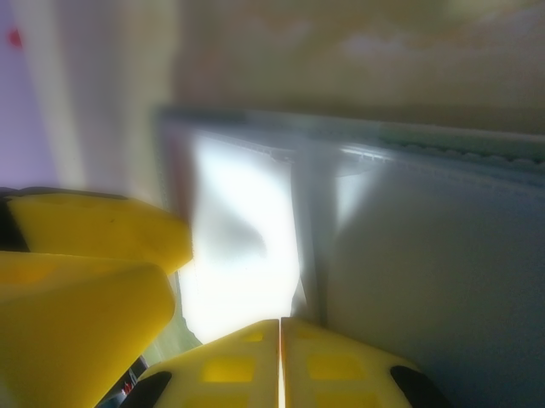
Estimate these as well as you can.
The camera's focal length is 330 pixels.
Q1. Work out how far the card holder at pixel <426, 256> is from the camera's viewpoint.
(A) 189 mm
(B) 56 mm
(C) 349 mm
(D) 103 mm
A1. B

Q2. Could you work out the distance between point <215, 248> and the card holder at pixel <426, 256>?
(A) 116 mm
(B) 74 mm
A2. B

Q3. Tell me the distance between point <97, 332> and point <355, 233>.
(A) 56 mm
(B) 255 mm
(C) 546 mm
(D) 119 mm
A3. A

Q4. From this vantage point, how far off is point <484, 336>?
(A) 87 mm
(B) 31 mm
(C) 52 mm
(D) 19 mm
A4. C

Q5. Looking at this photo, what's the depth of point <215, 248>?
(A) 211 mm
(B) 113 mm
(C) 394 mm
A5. B

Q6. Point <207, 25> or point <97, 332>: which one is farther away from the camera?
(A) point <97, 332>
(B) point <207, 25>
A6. B

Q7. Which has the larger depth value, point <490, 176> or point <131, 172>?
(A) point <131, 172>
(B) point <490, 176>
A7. A

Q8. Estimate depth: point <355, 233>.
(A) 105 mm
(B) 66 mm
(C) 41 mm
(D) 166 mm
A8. B

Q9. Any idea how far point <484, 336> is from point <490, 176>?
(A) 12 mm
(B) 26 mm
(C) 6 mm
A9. B

